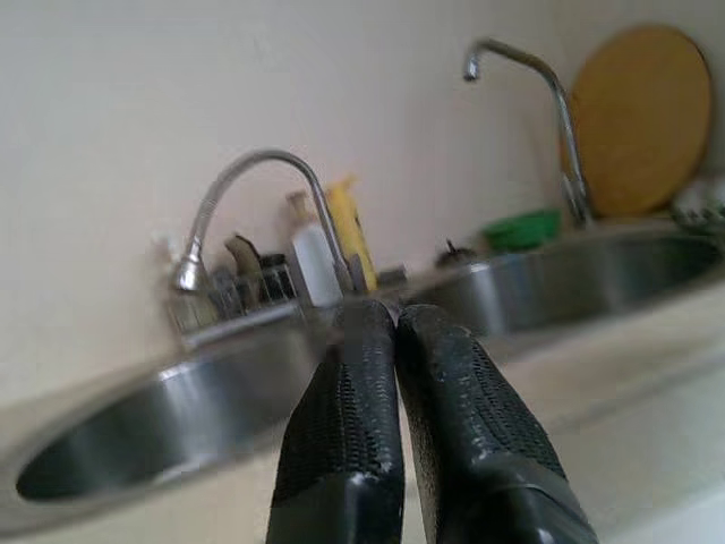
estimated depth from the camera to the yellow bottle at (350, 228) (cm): 76
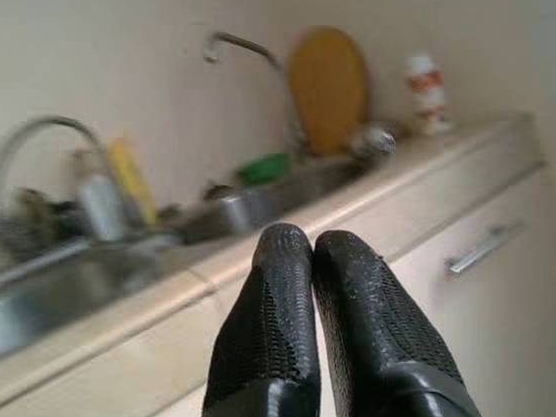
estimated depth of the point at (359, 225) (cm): 47
